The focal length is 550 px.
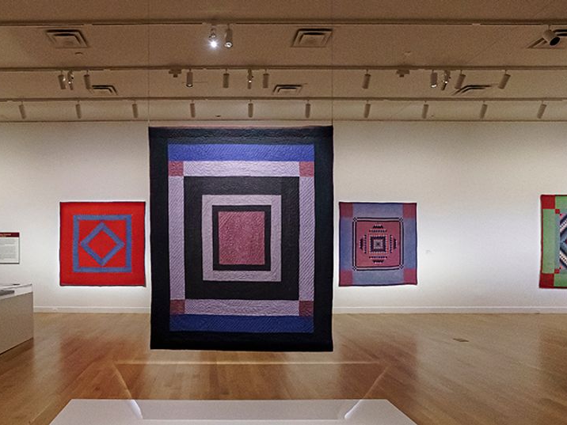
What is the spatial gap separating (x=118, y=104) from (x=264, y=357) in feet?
14.4

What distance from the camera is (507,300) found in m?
9.03

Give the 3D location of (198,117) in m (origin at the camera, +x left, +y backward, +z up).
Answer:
(1.33, -8.46, 1.49)

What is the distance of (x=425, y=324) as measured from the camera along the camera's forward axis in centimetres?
786

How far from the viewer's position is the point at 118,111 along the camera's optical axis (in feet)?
26.9

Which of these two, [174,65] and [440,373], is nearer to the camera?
[440,373]

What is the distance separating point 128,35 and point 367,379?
3.82 meters

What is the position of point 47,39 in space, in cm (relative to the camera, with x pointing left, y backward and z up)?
(229, -515, 168)

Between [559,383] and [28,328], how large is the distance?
550 cm

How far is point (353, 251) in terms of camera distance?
344 inches

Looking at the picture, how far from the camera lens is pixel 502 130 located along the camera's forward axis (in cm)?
917

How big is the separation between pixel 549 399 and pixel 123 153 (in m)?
6.81

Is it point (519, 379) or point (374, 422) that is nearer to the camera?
point (374, 422)

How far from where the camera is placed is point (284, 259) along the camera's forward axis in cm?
331

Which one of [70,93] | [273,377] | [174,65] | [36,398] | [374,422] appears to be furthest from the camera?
[70,93]

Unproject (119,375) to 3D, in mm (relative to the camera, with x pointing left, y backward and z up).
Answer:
(1423, -4638, -1414)

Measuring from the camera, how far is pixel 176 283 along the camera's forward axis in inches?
130

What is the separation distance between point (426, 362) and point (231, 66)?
3.74 metres

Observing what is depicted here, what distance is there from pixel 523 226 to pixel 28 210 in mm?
8005

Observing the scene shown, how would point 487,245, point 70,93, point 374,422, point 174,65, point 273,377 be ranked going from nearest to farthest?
point 374,422 < point 273,377 < point 174,65 < point 70,93 < point 487,245

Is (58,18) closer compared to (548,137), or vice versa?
(58,18)

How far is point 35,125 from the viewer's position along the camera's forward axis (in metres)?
8.61

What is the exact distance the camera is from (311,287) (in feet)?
11.0
